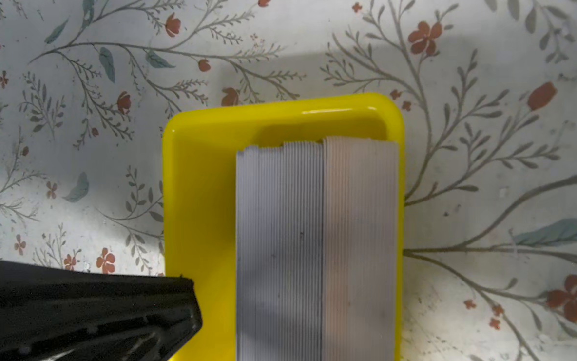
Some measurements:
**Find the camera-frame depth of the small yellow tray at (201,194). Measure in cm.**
14.2 centimeters.

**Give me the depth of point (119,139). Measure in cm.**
21.3 centimeters.

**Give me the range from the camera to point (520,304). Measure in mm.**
111 millimeters.

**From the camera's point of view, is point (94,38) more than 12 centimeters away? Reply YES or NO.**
YES.

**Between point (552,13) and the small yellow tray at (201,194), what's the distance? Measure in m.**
0.147 meters.

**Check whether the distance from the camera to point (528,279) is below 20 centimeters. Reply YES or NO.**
YES.

